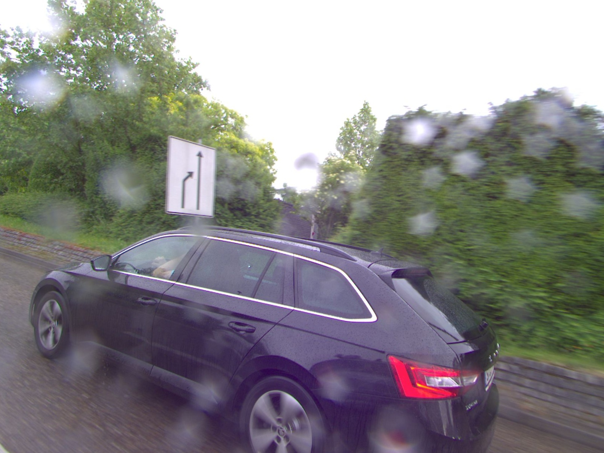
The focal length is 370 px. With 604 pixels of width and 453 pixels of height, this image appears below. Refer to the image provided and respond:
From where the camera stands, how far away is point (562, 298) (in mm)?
4757

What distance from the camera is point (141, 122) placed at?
42.1ft

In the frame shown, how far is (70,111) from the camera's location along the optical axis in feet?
40.6

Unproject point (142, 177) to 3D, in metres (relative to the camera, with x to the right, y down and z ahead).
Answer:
(-4.62, -1.35, 11.14)

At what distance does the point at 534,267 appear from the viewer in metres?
4.92

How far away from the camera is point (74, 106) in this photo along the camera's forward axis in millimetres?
12276

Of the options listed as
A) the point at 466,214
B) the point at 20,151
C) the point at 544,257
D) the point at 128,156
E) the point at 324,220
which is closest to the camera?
the point at 544,257

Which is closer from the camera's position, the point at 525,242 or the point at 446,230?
the point at 525,242

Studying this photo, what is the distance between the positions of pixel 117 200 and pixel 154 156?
188 centimetres

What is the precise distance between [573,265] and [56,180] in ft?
51.3

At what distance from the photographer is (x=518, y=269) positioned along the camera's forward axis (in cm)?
502

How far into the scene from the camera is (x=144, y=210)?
35.9 ft

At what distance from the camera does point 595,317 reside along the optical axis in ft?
15.6

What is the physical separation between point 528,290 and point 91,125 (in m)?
12.9

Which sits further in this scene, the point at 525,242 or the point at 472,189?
the point at 472,189

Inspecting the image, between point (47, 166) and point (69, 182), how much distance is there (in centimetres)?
312

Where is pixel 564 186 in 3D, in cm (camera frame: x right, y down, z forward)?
(378, -55, 518)

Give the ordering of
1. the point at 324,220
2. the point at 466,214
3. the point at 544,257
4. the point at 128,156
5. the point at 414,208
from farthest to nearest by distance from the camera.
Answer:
the point at 324,220
the point at 128,156
the point at 414,208
the point at 466,214
the point at 544,257

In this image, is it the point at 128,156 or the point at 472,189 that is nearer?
the point at 472,189

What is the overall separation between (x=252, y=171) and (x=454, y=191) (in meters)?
7.15

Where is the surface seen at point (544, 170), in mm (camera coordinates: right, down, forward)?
(3612, -799, 5384)

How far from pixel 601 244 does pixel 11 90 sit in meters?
23.2

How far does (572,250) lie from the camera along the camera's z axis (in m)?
4.74
